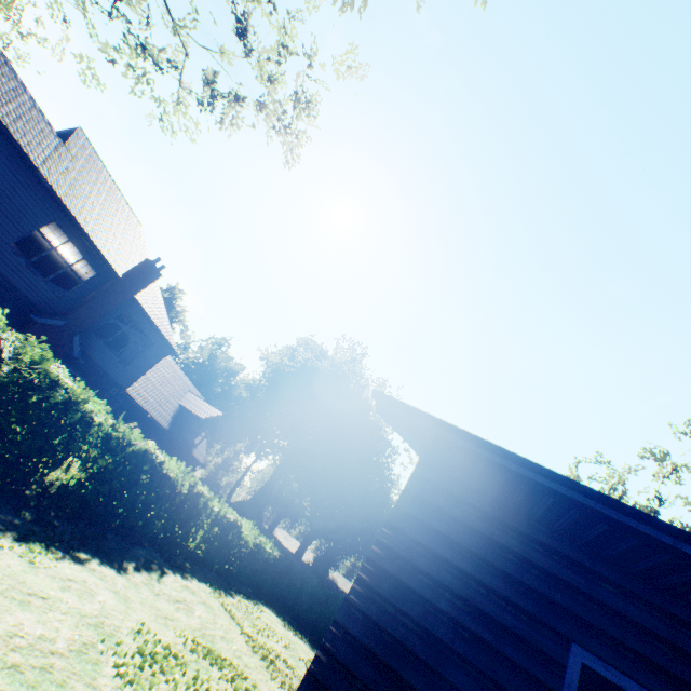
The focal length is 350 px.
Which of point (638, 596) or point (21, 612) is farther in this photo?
point (21, 612)

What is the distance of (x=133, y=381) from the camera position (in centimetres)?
2003

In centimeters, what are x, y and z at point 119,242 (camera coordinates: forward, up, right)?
(1834, 547, -1201)

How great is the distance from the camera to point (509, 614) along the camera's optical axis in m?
3.59

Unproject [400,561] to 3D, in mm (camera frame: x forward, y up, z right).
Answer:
(4027, -2523, 636)

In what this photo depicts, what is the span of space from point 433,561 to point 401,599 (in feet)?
1.76

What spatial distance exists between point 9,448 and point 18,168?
11923mm

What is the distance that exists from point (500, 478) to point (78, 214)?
19068 millimetres

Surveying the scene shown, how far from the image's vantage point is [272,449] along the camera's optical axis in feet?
198

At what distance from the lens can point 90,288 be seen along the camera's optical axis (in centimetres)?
1655

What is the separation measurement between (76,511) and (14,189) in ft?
40.8

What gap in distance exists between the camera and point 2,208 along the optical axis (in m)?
13.2

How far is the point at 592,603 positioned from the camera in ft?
11.7

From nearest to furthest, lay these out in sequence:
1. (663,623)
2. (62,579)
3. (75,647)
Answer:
1. (663,623)
2. (75,647)
3. (62,579)

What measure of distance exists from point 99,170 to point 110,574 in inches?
789

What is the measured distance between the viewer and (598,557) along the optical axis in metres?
3.81

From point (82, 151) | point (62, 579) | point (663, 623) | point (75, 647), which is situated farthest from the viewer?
point (82, 151)

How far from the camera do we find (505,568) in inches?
152

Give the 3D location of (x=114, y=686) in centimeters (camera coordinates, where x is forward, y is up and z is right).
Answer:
(479, -472, -320)

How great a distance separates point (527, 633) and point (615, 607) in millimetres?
953

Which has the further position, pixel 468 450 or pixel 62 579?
pixel 62 579

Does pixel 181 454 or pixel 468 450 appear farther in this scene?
pixel 181 454

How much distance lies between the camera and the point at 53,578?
6.14 m
